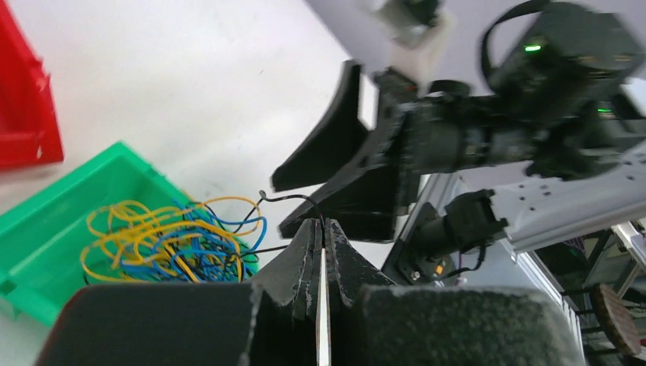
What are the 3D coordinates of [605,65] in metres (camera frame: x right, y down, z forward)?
(0.156, -0.068, 0.184)

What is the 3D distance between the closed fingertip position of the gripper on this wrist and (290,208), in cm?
28.5

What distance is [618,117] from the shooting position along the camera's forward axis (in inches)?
9.64

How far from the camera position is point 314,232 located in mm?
120

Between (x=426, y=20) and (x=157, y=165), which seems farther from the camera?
(x=157, y=165)

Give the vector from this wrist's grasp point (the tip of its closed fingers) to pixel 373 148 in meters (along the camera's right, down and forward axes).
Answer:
(0.029, -0.041, 0.048)

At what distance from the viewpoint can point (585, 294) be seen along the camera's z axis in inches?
66.58

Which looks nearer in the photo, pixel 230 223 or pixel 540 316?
pixel 540 316

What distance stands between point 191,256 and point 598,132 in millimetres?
312

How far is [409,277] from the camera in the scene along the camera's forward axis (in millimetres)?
513

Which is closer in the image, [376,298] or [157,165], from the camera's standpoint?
[376,298]

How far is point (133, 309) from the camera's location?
0.104 ft

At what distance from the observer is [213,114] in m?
0.419

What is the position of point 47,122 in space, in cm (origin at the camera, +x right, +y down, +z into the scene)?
(-21.2, -4.9, 24.7)

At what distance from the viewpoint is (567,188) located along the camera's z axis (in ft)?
1.417

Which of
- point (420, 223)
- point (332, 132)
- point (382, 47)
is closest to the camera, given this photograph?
point (332, 132)

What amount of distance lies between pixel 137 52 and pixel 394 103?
1.156 feet

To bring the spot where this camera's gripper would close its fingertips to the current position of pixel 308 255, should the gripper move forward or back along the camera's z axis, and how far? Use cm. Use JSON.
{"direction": "back", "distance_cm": 5.2}

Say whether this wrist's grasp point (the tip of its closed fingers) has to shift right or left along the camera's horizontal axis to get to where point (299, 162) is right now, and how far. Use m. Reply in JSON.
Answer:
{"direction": "left", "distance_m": 0.022}

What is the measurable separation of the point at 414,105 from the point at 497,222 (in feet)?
1.165

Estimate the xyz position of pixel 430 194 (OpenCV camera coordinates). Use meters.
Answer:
(0.209, 0.015, 0.669)

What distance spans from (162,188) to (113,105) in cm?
14.7

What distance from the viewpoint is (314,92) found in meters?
0.580

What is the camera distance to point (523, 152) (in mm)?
245

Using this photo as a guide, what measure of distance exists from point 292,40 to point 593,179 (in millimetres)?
519

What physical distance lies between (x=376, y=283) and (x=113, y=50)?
426 millimetres

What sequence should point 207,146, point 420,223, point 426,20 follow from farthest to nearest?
point 420,223, point 207,146, point 426,20
